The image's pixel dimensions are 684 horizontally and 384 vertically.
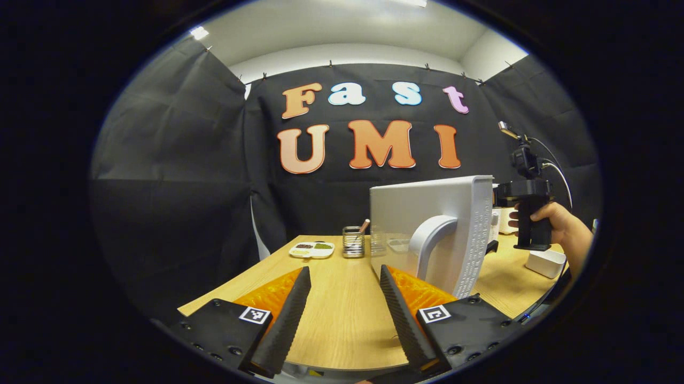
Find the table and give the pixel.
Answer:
(342, 330)

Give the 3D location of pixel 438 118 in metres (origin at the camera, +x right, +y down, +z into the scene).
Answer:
(0.609, -0.539, 0.839)

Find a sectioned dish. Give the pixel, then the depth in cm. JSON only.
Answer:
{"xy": [311, 249], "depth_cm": 60.8}

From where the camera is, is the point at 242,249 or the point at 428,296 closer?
the point at 428,296

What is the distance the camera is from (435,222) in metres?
0.151

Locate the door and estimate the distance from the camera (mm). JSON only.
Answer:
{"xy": [433, 224], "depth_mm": 150}

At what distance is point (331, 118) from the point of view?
2.968 ft

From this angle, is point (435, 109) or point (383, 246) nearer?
point (383, 246)

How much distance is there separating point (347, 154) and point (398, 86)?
2.181 ft

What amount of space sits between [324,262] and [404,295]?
0.470m

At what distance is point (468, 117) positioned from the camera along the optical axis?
0.811 meters

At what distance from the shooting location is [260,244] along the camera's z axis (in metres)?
0.984

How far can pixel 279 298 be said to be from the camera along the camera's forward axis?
3.52 inches

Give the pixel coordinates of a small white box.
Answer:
[545, 262]

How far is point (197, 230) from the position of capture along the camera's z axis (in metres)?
0.533

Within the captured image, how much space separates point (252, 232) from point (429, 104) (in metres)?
1.451

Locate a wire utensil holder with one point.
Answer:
(352, 241)

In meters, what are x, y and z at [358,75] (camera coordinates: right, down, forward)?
(0.121, -0.952, 0.926)

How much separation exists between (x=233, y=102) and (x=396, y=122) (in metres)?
1.073

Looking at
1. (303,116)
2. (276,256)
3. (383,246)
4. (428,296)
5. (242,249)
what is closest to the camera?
(428,296)

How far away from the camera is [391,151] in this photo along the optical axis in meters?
0.878

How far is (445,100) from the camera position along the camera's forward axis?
2.740 ft
